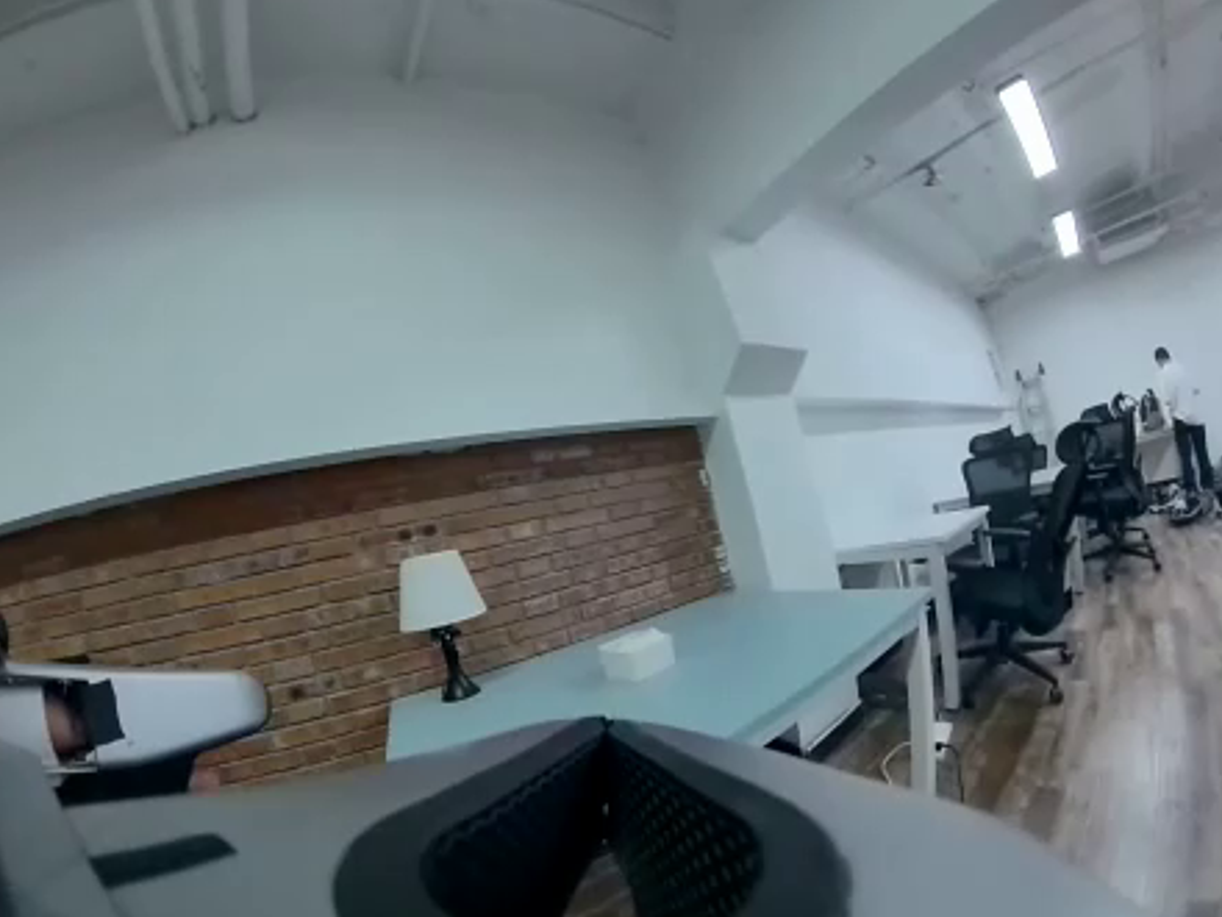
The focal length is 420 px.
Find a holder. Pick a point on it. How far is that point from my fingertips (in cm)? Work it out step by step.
Where the fingertips would meet: at (587, 717), depth ≈ 10.7 cm
Holder: at (631, 648), depth ≈ 84.1 cm
Ahead = object depth − fingertip depth = 84.1 − 10.7 = 73.4 cm
Right of the fingertips ≈ 4.6 cm
Down from the fingertips ≈ 21.2 cm
Straight-line distance = √(ahead² + right² + down²) = √(73.4² + 4.6² + 21.2²) = 76.5 cm
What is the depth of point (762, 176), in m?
1.184
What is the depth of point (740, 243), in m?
1.471
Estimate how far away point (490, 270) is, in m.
1.197
